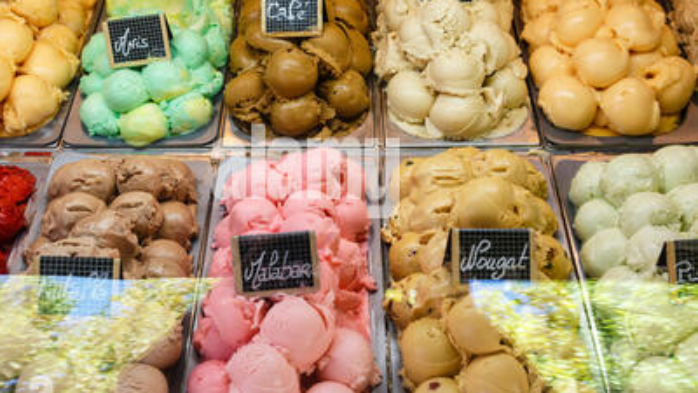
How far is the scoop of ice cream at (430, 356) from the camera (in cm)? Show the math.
Edge pixels: (421, 318), (438, 377)
Actual span ≈ 4.6 cm
Apparent span = √((438 - 421)² + (377 - 318)²) = 61 px
Focal length ≈ 640 px
Distance = focal length · actual span / apparent span = 640 · 4.6 / 61 = 48.3 cm
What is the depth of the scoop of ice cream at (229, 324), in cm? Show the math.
Edge pixels: (242, 296), (204, 359)
Actual span ≈ 5.7 cm
Apparent span = √((242 - 204)² + (359 - 296)²) = 74 px
Distance = focal length · actual span / apparent span = 640 · 5.7 / 74 = 49.3 cm
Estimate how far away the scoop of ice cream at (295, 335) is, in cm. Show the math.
Edge pixels: (270, 308), (325, 353)
Actual span ≈ 5.3 cm
Apparent span = √((325 - 270)² + (353 - 308)²) = 71 px
Distance = focal length · actual span / apparent span = 640 · 5.3 / 71 = 47.8 cm
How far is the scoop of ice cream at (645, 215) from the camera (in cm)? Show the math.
Edge pixels: (618, 220), (678, 208)
Actual span ≈ 5.3 cm
Apparent span = √((678 - 618)² + (220 - 208)²) = 61 px
Distance = focal length · actual span / apparent span = 640 · 5.3 / 61 = 55.6 cm
